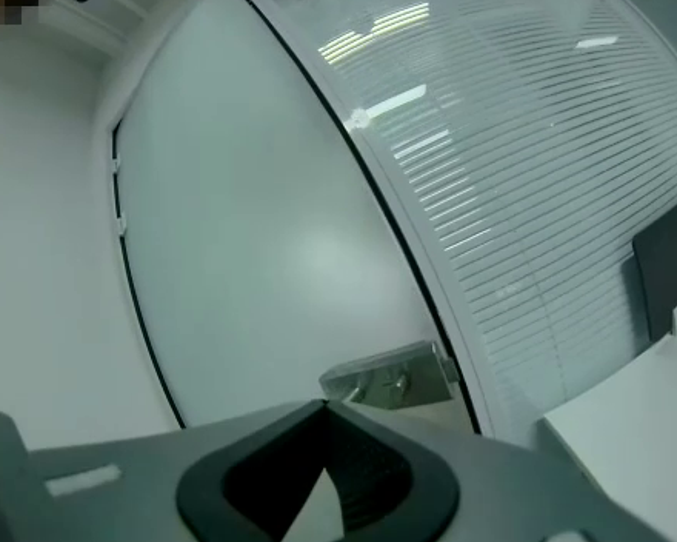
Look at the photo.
Compute the depth of point [231, 405] in camera coordinates.
A) 105.9 cm
B) 54.5 cm
C) 399.8 cm
D) 205.8 cm
=> B
Compute the depth of point [300, 294] in camera coordinates.
A) 49.5 cm
B) 27.8 cm
C) 156.3 cm
D) 88.0 cm
=> A
Compute the depth of point [205, 322] in camera coordinates.
A) 57.1 cm
B) 37.4 cm
=> A
Compute the depth of point [130, 254] in camera coordinates.
A) 69.1 cm
B) 138.5 cm
=> A
